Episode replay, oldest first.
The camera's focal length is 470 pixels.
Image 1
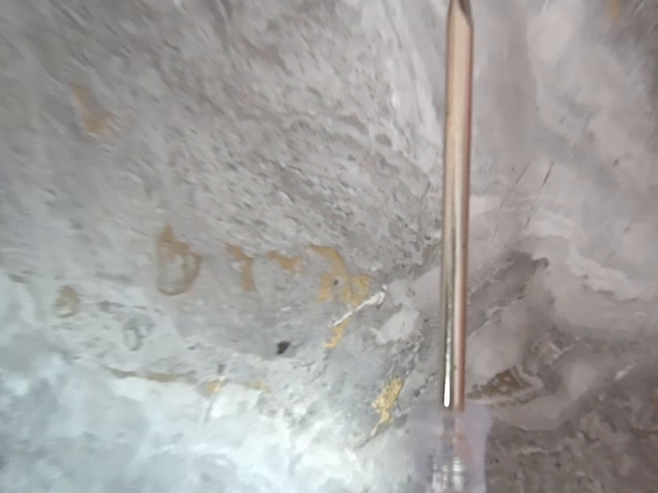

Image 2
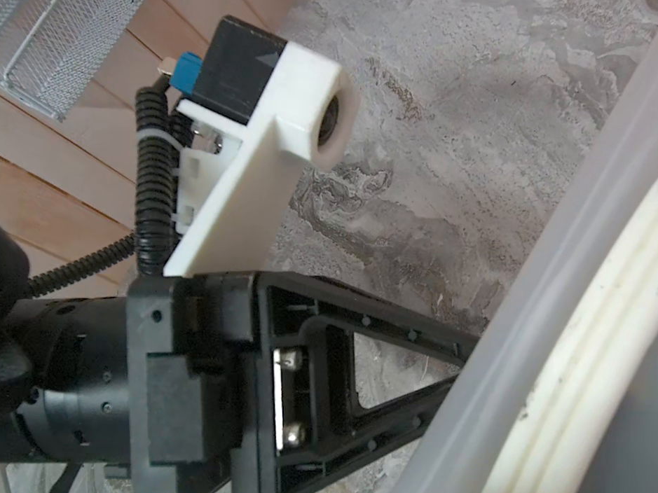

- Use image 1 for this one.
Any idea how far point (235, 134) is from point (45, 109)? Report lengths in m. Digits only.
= 0.053
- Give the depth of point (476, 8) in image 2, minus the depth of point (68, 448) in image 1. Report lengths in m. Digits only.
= 0.245
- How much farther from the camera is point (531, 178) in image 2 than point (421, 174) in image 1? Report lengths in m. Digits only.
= 0.162
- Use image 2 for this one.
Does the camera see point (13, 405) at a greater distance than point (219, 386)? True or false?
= true
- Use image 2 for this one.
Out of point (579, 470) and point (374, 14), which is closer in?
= point (579, 470)
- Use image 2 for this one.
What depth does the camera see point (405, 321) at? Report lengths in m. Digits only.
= 0.147
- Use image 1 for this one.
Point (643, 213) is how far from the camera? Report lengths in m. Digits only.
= 0.096
